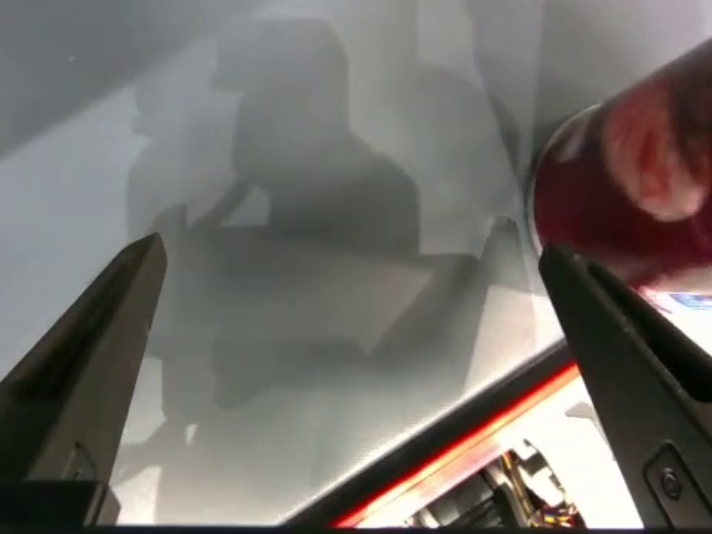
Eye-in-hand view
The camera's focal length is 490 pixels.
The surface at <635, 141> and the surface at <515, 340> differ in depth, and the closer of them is the surface at <635, 141>.
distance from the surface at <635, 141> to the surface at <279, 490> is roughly 129 mm
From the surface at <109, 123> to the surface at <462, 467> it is 156 mm.
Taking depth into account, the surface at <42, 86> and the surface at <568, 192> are 160 mm apart.
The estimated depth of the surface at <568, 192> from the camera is 134 mm.
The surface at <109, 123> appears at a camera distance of 148 mm.
